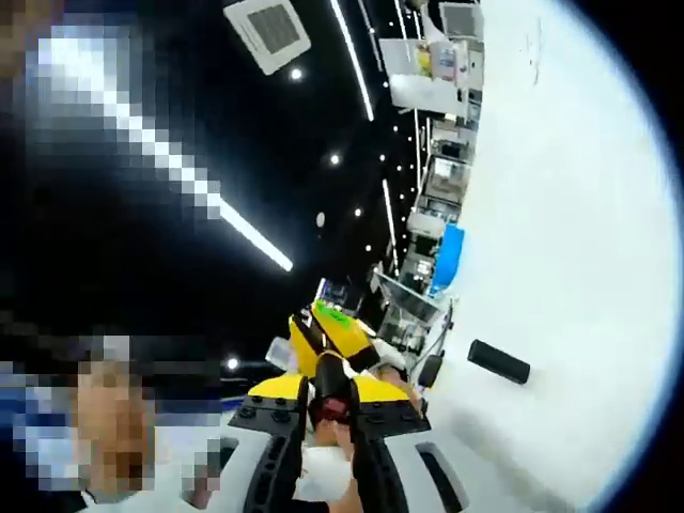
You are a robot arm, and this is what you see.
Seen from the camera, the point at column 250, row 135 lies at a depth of 2.20 meters.
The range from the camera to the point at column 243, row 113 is 1.97 meters.
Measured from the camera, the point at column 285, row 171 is 2.88 meters away.
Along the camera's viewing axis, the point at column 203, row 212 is 2.10 meters out.
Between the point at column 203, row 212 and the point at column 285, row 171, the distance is 1.30 meters.
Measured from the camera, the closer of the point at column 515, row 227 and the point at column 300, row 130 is the point at column 515, row 227.
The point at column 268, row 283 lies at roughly 3.32 meters from the camera.
